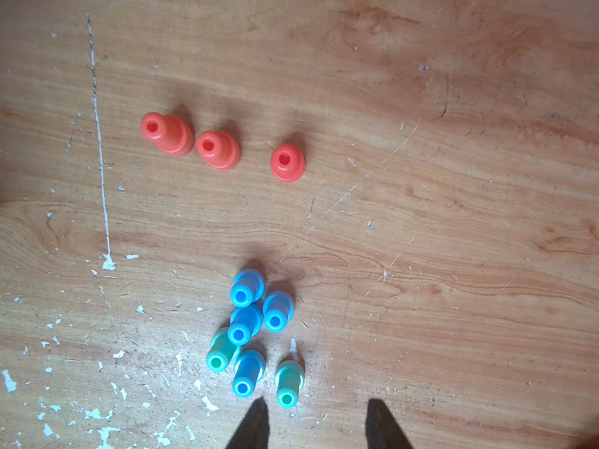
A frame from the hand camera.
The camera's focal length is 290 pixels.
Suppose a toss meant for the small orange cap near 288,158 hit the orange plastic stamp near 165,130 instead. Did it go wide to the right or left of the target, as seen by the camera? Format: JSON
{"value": "left"}

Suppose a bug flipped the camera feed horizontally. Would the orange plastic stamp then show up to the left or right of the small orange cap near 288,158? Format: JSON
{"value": "right"}

